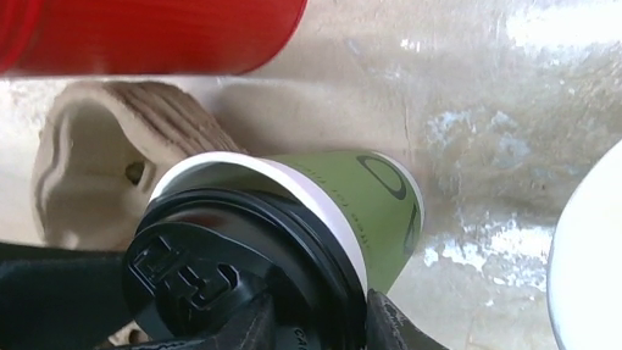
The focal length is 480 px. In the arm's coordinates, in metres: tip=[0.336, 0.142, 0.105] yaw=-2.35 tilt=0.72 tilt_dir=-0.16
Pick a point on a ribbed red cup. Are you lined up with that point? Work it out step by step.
Ribbed red cup: pixel (37, 10)
Going straight down, the gripper lands at: (322, 301)
Error right in the picture ≈ -0.074 m
Error up in the picture ≈ 0.085 m
Picture right, in the arm's axes = (cos(yaw), sin(yaw)) = (cos(-2.35), sin(-2.35)) = (-0.703, -0.711)
Picture up, in the arm's axes = (-sin(yaw), cos(yaw)) = (0.711, -0.703)
Move = error right × picture right + error up × picture up = -0.074 × (-0.703, -0.711) + 0.085 × (0.711, -0.703) = (0.112, -0.007) m
Goal = tip + move = (0.336, 0.142) + (0.112, -0.007) = (0.448, 0.135) m
Distance to move = √(0.112² + (-0.007)²) = 0.112 m
Lined up (within 0.02 m)? 0.112 ≥ 0.02, so no
